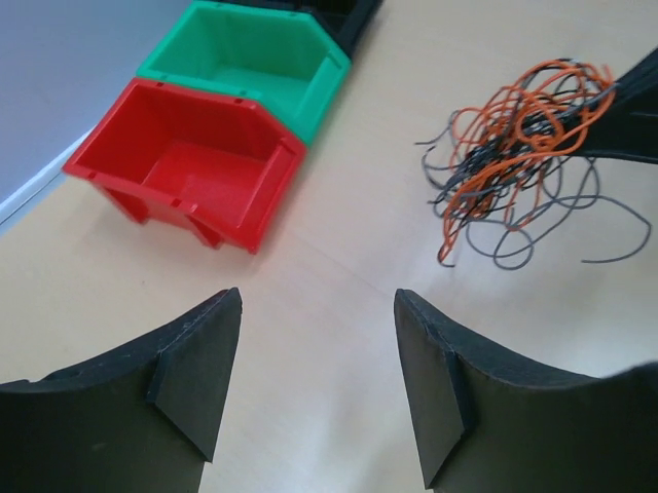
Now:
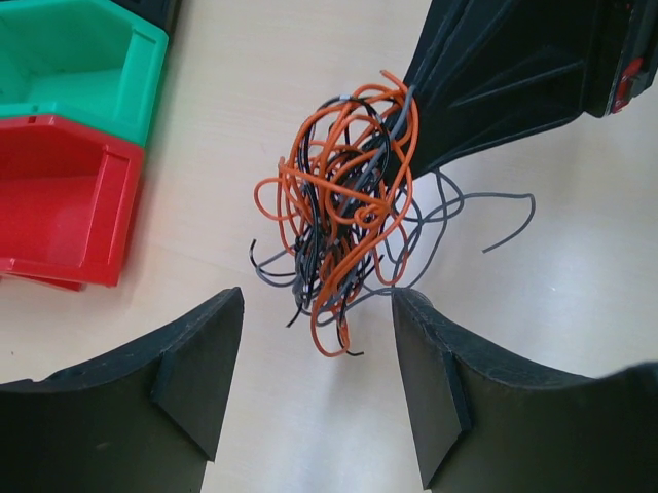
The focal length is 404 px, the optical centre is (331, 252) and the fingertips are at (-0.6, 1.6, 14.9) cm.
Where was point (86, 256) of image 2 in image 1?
[243, 221]
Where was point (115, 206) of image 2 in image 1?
[274, 189]
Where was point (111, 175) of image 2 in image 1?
[278, 162]
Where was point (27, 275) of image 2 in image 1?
[200, 222]
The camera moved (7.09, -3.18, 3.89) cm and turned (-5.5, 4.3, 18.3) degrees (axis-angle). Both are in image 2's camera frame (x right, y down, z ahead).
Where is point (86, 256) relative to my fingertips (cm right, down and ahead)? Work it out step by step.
Match in image 1: (243, 221)
Lens distortion: small
Without the rotation = (243, 221) rotated by (5.5, -4.3, -18.3) degrees = (198, 216)
Disparity in x = 198 − 86 = 112 px
Pixels from centre = 198 − 331 = -133 px
Depth = (focal length × move right − pixels from centre × move ahead) / disparity = (404 × 7.09 − (-133) × 3.89) / 112 = (2864.36 − (-517.37)) / 112 = 3381.73 / 112 = 30.2 cm
Right of the camera ≈ -18.6 cm
Down from the camera ≈ 0.3 cm
Offset = (right, down, depth) − fingertips = (-18.6, 0.3, 30.2) − (-0.6, 1.6, 14.9) = (-18.0, -1.3, 15.3) cm
Between the fingers? no
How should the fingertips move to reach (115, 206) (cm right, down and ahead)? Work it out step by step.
Match in image 1: (274, 189)
Lens distortion: small
Without the rotation = (274, 189) rotated by (5.5, -4.3, -18.3) degrees = (218, 175)
Disparity in x = 218 − 115 = 103 px
Pixels from centre = 218 − 331 = -113 px
Depth = (focal length × move right − pixels from centre × move ahead) / disparity = (404 × 7.09 − (-113) × 3.89) / 103 = (2864.36 − (-439.57)) / 103 = 3303.93 / 103 = 32.1 cm
Right of the camera ≈ -17.4 cm
Down from the camera ≈ -3.6 cm
Offset = (right, down, depth) − fingertips = (-17.4, -3.6, 32.1) − (-0.6, 1.6, 14.9) = (-16.8, -5.2, 17.2) cm
Between the fingers? no
